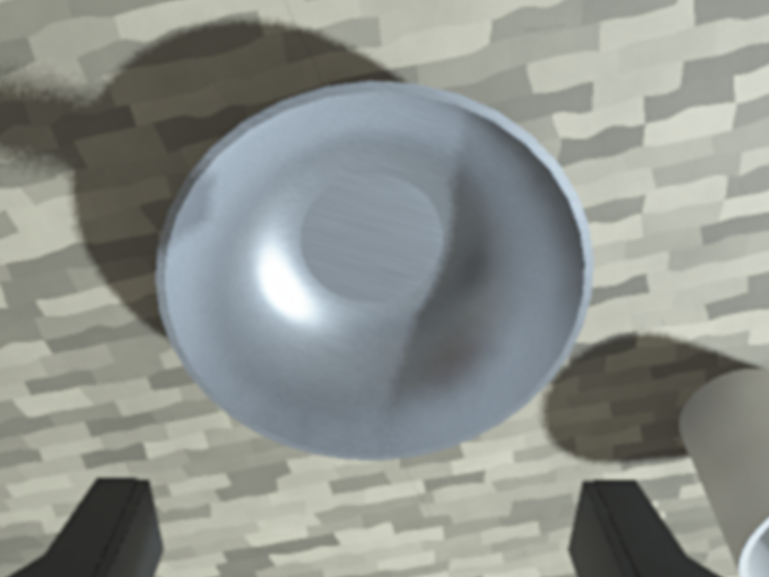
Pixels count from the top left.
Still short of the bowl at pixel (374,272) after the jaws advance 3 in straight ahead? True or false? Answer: true
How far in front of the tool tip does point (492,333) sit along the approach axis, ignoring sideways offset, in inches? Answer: About 5.3 in, forward only.
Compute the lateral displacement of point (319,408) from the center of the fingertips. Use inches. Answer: About 0.8 in to the left.
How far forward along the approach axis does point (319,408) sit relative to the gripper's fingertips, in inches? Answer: 4.8 in along the approach axis.
